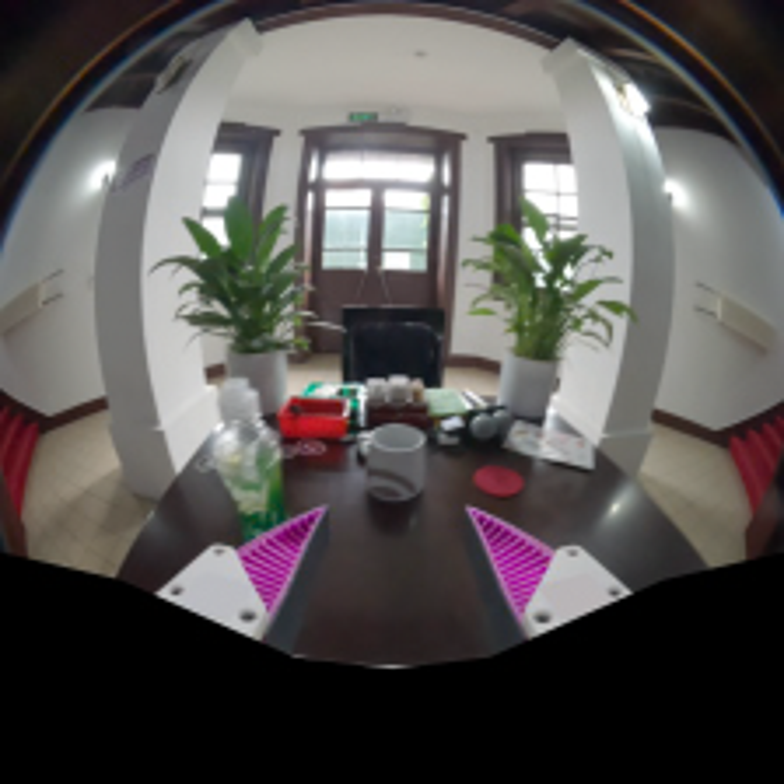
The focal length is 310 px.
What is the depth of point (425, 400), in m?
0.711
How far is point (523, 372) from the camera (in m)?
0.702
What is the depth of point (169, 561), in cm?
26.6
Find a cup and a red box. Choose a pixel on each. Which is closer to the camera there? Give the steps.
Cup: pixel (397, 460), depth ≈ 42.6 cm
Red box: pixel (316, 421), depth ≈ 59.3 cm
Compare the depths: 42.6 < 59.3
Answer: cup
